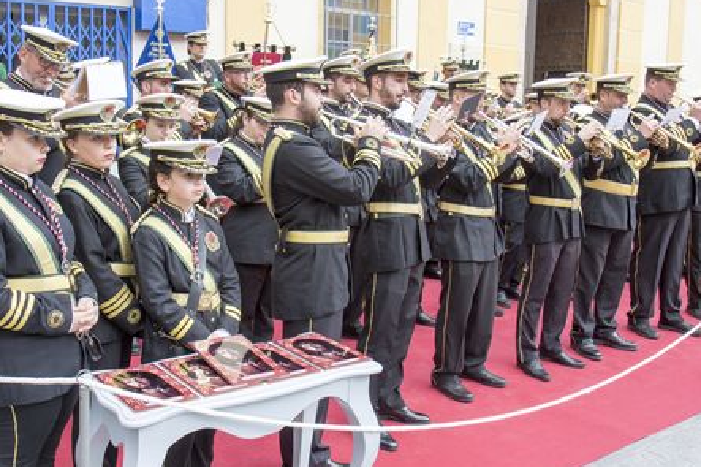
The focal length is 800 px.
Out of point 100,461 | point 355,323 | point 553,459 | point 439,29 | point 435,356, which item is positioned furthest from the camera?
point 439,29

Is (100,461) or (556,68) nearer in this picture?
(100,461)

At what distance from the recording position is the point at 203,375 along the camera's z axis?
2736mm

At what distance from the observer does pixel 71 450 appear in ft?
12.3

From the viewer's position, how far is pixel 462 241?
490 cm

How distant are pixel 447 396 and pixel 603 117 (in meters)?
2.38

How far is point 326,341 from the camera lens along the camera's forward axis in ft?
10.5

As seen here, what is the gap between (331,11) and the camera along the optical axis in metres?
11.2

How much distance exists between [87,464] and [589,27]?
15.5 meters

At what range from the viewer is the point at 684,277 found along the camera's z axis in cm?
839

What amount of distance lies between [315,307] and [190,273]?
79 centimetres

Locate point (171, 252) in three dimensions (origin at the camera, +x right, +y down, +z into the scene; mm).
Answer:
(-696, 74, 3085)

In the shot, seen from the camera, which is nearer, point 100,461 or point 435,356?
point 100,461

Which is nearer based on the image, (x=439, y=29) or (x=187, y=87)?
(x=187, y=87)

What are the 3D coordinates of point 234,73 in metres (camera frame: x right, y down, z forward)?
(-0.93, -1.29, 6.41)

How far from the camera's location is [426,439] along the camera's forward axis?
14.6 ft

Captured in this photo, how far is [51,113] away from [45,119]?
0.05m

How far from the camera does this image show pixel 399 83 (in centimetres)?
439

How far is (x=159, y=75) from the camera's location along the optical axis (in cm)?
550

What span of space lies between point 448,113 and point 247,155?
4.17ft

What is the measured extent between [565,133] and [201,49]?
13.0 ft

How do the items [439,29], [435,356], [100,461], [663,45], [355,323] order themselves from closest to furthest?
[100,461] < [435,356] < [355,323] < [439,29] < [663,45]

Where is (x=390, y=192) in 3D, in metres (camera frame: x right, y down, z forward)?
(0.21, -0.22, 4.37)
